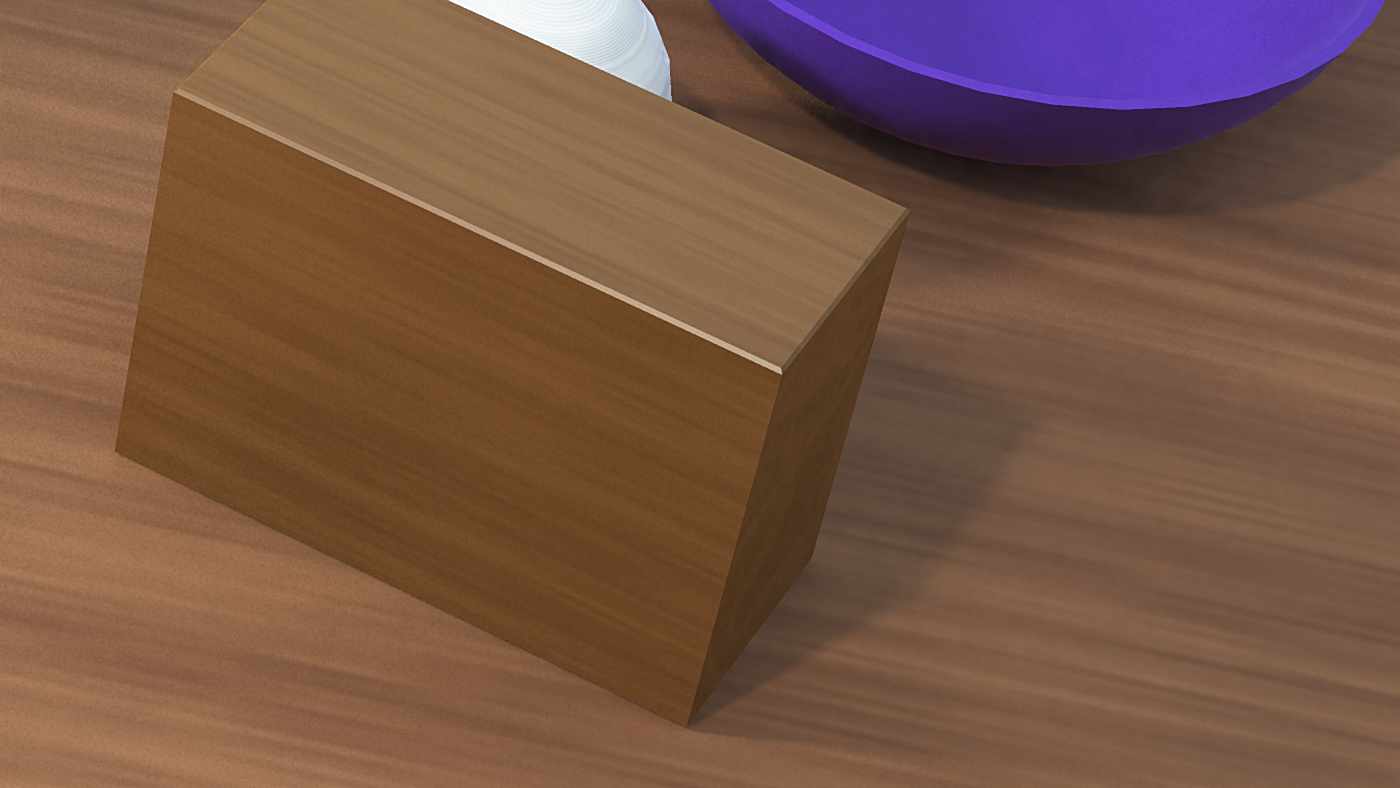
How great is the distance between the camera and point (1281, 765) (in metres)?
0.94

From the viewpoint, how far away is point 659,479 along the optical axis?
2.923 ft

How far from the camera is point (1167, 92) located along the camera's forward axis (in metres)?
1.08

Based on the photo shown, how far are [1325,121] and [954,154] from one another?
0.318 ft

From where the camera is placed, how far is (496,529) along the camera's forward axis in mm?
914

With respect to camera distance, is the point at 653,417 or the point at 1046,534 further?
the point at 1046,534

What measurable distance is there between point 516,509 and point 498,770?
0.04 meters

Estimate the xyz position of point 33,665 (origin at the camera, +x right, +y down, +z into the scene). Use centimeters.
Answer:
(-11.5, 4.7, 90.1)

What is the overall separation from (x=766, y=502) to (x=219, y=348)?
3.99 inches

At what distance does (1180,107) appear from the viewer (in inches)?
39.73

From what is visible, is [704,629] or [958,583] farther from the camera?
[958,583]

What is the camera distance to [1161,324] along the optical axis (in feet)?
3.39

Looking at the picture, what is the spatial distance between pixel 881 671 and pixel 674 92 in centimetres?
16.5

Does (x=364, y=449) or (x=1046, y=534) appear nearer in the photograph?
(x=364, y=449)

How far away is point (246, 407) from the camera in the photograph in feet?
3.03

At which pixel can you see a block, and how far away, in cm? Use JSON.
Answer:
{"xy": [504, 333], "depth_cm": 88.8}

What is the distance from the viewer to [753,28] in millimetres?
1024

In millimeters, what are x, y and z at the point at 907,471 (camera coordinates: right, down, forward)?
(39, 15, 984)
